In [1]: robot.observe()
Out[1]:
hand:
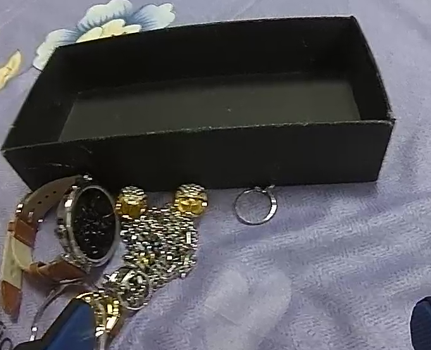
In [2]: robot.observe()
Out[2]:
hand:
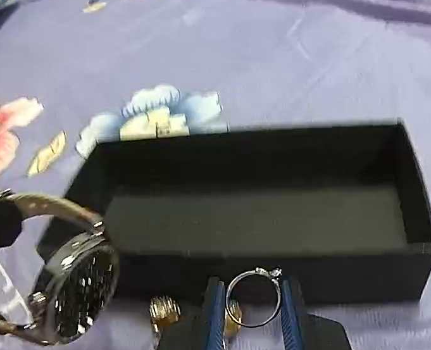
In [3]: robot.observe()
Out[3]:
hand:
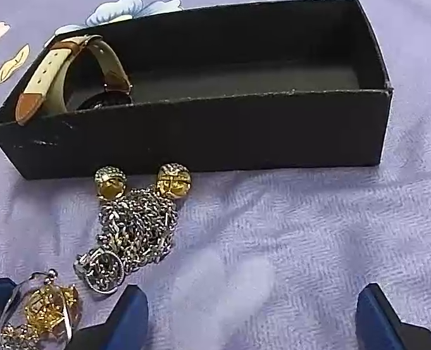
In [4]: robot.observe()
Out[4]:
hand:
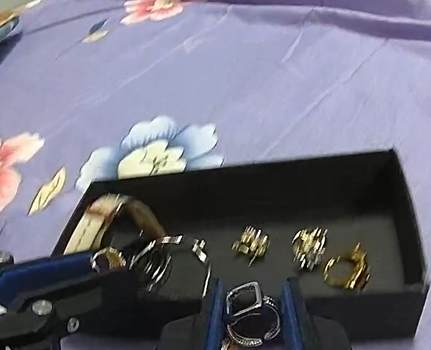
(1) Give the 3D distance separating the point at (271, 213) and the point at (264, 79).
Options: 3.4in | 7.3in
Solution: 7.3in
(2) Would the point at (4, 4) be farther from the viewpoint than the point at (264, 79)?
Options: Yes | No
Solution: Yes
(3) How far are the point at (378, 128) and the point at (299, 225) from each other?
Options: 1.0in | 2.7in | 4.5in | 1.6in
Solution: 4.5in
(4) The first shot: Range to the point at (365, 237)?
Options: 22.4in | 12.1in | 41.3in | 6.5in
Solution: 6.5in
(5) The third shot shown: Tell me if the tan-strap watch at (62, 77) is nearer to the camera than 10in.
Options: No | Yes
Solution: Yes
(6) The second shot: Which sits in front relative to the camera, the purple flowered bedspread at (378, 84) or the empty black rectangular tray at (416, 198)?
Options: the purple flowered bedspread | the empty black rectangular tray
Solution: the empty black rectangular tray
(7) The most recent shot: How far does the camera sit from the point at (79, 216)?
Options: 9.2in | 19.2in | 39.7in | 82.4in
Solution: 9.2in
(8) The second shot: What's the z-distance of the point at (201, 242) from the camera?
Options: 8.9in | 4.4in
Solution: 8.9in
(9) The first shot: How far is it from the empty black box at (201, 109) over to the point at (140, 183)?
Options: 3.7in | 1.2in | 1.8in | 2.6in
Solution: 2.6in
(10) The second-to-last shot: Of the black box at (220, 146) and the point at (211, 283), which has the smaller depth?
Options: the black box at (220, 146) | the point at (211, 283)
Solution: the point at (211, 283)
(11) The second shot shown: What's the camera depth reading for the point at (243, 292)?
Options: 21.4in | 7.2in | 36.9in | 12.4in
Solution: 7.2in
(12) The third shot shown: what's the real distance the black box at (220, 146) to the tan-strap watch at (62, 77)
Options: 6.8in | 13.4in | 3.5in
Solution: 3.5in
